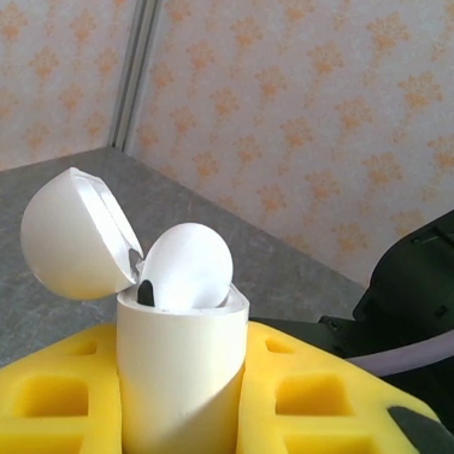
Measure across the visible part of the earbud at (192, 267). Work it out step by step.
Actual span ≈ 1.5 cm
Endpoints: (143, 267), (233, 267)
Span in the image = 233 - 143 = 90 px
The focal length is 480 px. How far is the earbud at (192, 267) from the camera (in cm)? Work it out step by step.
Distance from the camera = focal length * actual span / span in the image = 480 * 1.5 / 90 = 8.0 cm
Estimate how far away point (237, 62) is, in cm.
80.2
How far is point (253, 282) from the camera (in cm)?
64.0
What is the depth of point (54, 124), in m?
0.83
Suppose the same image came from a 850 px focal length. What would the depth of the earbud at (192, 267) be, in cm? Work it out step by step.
Distance from the camera = focal length * actual span / span in the image = 850 * 1.5 / 90 = 14.2 cm
